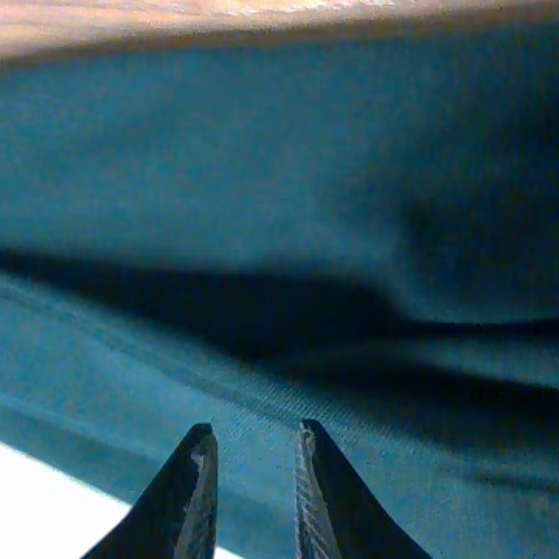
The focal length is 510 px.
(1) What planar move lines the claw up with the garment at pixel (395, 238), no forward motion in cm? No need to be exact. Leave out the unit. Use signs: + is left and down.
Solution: -3, -3
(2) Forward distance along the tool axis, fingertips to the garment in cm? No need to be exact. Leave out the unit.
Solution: 4
